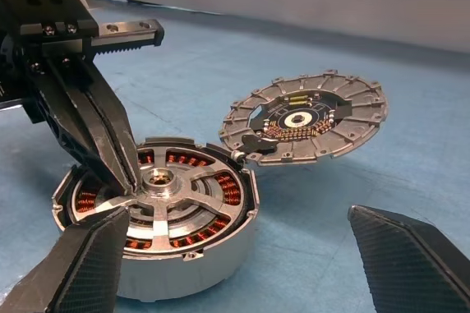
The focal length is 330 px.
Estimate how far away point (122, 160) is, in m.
0.15
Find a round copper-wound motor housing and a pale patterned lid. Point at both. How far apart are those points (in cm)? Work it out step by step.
Round copper-wound motor housing: at (182, 271), depth ≈ 12.4 cm
Pale patterned lid: at (303, 117), depth ≈ 19.8 cm
Offset in the image plane ≈ 10.0 cm
Depth offset = 19.8 − 12.4 = 7.4 cm
Straight-line distance = √(offset in the image plane² + depth offset²) = √(10.0² + 7.4²) = 12.4 cm
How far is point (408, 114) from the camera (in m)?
0.29
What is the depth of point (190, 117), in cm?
28.3
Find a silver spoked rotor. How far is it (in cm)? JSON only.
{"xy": [160, 199], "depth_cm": 15.3}
